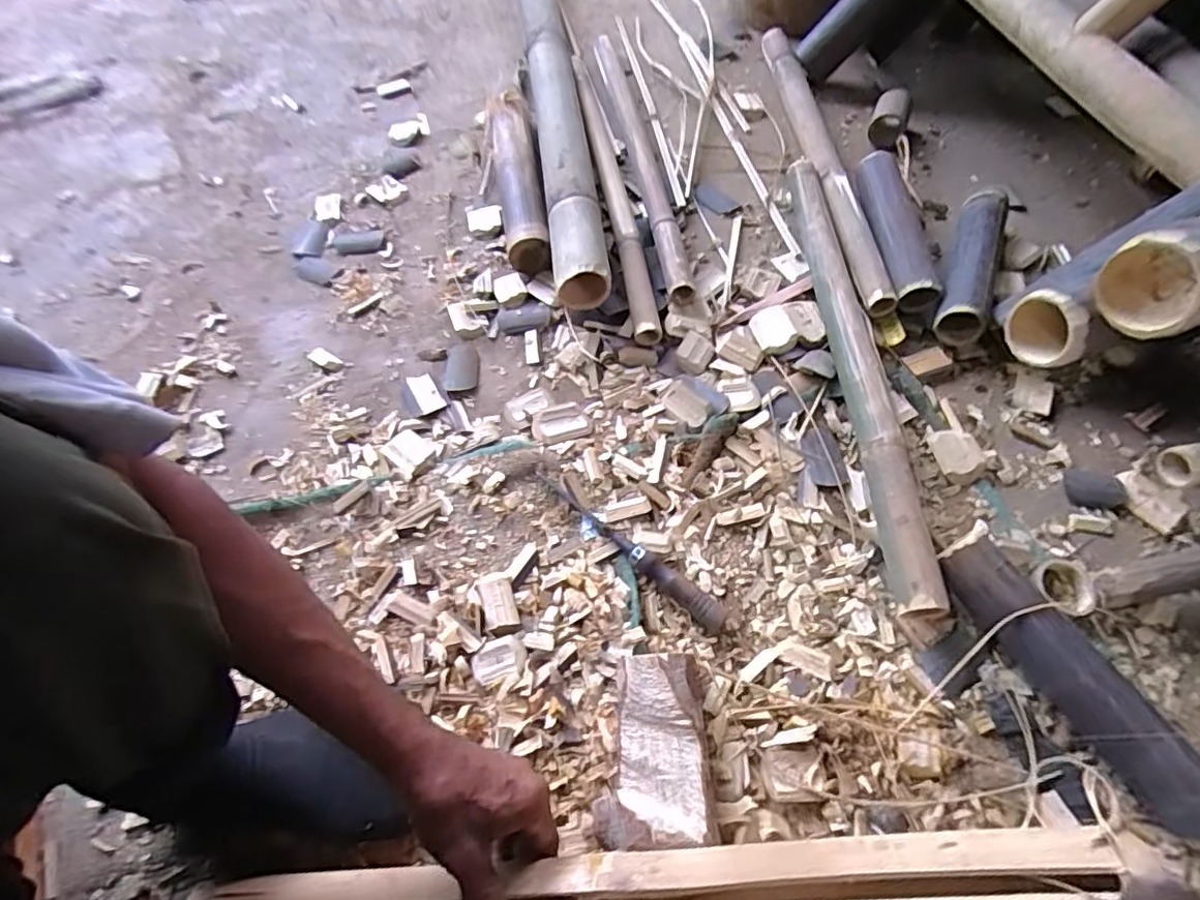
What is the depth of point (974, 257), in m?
0.733
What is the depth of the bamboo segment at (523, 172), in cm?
86.0
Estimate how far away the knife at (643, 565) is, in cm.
58.9
